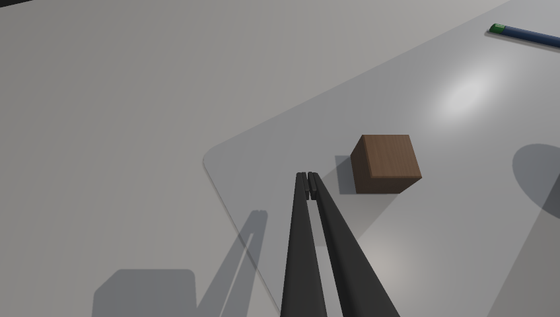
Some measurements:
(1) Quick one: is the point at (132, 234) leftward of the tool tip?
Solution: Yes
(2) Left/right offset of the cube with respect to the end effector? Roughly is fine.
Solution: Right by 59mm
(3) find the forward offset of the pen from the fingertips along the tool axis
Roughly is fine.
Solution: 202mm
(4) Should you shift left or right to be lined up with the point at (491, 232)?
Solution: Right
